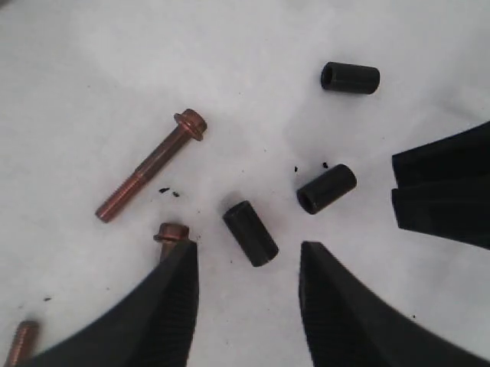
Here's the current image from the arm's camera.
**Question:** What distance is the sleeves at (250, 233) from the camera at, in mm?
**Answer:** 208 mm

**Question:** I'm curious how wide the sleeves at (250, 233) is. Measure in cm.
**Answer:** 1.7 cm

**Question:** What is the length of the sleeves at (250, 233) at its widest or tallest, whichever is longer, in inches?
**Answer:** 1.4 in

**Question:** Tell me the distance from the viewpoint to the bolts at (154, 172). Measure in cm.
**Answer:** 20.0 cm

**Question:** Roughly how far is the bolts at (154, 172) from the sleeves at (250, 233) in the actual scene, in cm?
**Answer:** 6.2 cm

